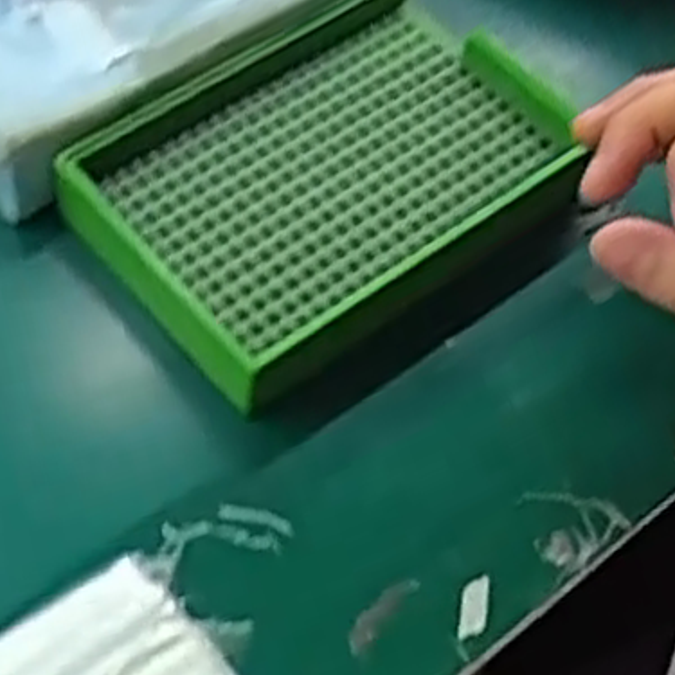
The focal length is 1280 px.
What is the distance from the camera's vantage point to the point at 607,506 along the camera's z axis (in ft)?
1.167

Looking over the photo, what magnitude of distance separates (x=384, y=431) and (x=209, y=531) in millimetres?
59

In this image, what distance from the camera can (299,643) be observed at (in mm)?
321

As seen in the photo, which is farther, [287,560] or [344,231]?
[344,231]

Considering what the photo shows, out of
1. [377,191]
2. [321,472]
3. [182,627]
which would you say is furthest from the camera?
[377,191]

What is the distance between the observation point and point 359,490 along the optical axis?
0.349 meters

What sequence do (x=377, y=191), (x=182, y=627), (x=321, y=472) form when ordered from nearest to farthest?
(x=182, y=627)
(x=321, y=472)
(x=377, y=191)

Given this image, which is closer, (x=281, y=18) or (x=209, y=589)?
(x=209, y=589)

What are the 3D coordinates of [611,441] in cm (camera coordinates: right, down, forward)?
(7.6, 3.0, 36.8)

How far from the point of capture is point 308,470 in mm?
349

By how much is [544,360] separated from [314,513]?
3.43 inches

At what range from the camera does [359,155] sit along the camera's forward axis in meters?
0.393

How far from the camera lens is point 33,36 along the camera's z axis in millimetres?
391

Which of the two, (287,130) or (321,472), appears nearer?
(321,472)

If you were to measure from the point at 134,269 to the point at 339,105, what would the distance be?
0.086 m

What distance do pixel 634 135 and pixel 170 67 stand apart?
0.131m

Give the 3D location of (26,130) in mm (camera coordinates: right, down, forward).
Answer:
(-88, -58, 362)

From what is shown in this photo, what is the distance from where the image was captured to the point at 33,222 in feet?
1.231

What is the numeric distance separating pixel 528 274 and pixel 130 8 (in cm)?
14.8

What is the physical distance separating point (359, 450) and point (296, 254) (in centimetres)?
5.9

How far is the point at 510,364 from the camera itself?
380 millimetres

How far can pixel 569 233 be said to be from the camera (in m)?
0.400

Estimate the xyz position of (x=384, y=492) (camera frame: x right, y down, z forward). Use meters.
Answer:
(0.013, 0.042, 0.350)
